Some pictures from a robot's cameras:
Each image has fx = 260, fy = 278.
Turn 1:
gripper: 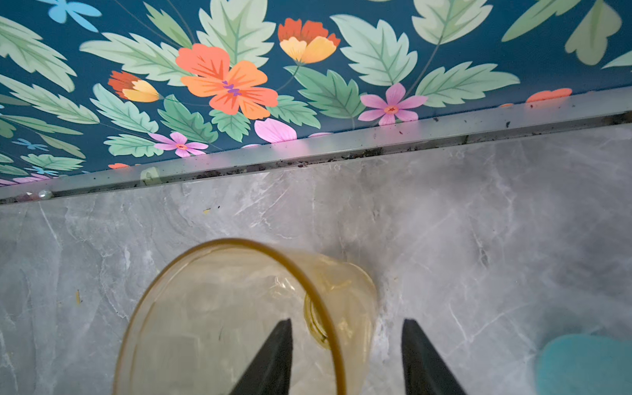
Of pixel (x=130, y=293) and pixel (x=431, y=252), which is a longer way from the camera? pixel (x=130, y=293)
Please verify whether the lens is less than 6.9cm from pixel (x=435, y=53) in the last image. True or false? false
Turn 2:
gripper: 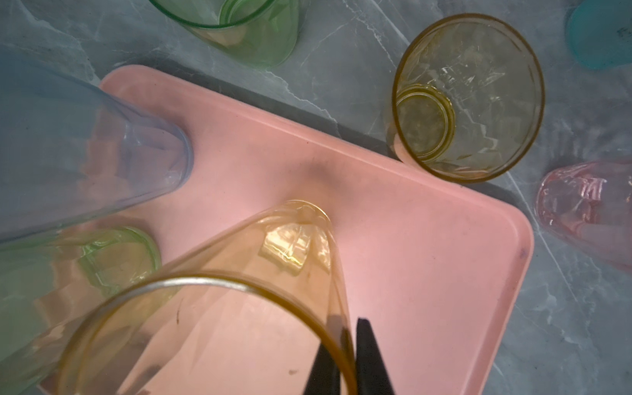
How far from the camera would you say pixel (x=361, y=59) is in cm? 21.4cm
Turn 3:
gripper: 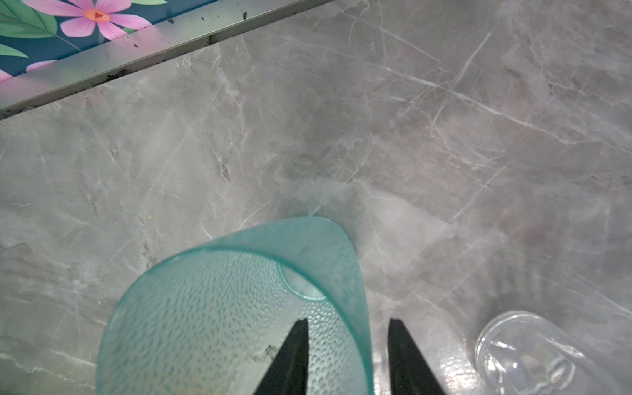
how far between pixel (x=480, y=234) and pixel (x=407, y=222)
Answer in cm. 4.9cm
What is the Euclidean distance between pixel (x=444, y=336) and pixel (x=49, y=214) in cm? 30.7cm
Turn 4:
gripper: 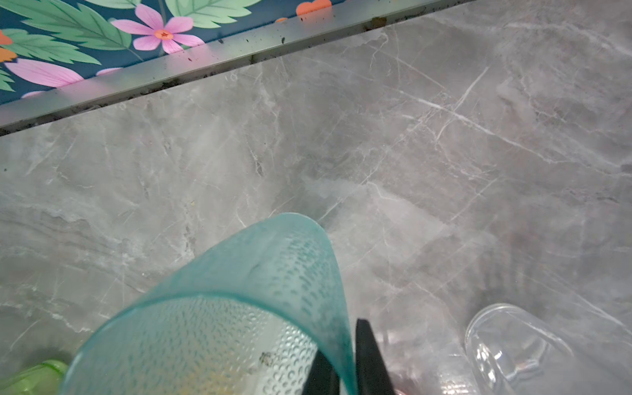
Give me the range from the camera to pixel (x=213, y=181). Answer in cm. 23.8cm
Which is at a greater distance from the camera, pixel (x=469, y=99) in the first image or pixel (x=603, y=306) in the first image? pixel (x=469, y=99) in the first image
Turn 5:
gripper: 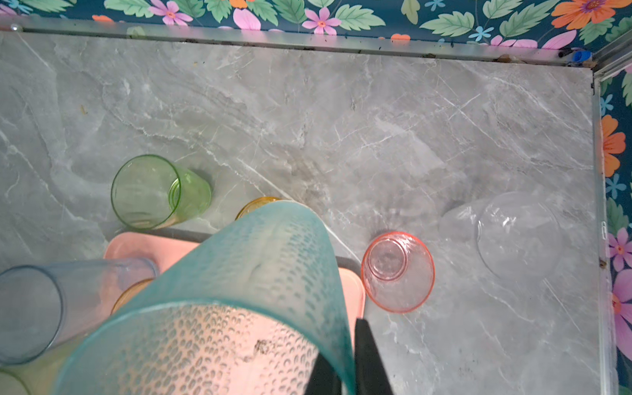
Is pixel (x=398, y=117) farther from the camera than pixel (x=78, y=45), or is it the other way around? pixel (x=78, y=45)
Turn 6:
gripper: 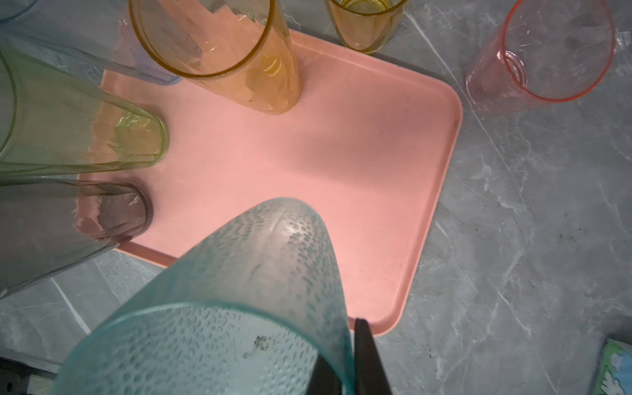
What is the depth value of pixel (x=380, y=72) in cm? 27.0cm
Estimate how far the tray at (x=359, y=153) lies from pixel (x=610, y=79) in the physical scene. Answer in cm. 28.4cm
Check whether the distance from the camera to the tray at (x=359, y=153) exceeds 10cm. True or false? true
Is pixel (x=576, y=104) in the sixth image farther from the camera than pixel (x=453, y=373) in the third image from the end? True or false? true
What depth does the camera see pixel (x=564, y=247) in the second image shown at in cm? 22.0cm
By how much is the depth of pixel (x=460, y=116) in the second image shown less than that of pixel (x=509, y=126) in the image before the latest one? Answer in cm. 15.5cm
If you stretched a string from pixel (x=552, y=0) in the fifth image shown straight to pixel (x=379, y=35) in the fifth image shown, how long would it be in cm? 23.7cm
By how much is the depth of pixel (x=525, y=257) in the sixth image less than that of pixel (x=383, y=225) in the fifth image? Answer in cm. 11.5cm
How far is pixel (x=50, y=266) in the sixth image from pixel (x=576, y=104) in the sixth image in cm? 50.0cm
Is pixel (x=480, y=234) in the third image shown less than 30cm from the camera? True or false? true
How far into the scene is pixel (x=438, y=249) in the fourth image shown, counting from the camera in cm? 19.9cm
